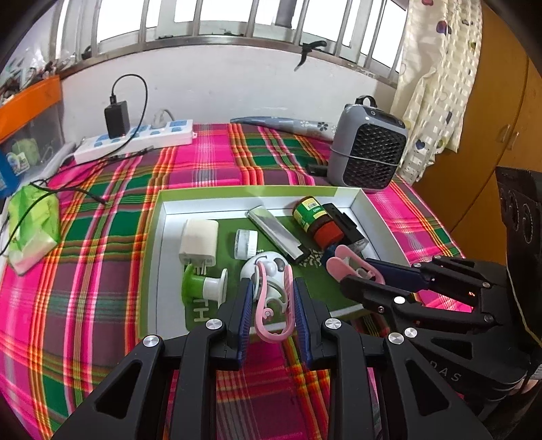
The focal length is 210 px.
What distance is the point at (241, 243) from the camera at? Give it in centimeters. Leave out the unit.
17.6
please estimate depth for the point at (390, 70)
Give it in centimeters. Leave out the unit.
52.1
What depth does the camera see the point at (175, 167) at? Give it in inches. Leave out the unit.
11.0
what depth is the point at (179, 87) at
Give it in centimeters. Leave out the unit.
40.3
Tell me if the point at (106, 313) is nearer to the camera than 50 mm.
no
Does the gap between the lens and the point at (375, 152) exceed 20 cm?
yes
